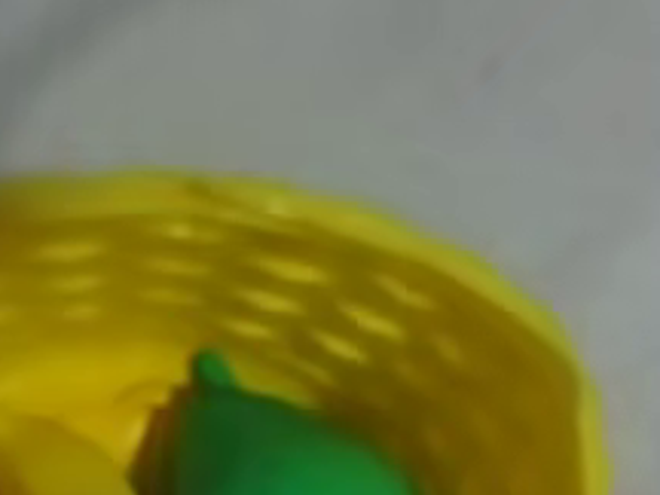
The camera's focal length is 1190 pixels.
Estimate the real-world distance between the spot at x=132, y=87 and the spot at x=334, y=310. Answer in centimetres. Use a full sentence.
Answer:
The vector from the spot at x=132, y=87 to the spot at x=334, y=310 has a length of 11.7 centimetres.
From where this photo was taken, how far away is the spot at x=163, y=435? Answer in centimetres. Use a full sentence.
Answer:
The depth of the spot at x=163, y=435 is 30.9 centimetres.
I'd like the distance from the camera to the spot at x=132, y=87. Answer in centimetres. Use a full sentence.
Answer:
The spot at x=132, y=87 lies at roughly 35.5 centimetres from the camera.
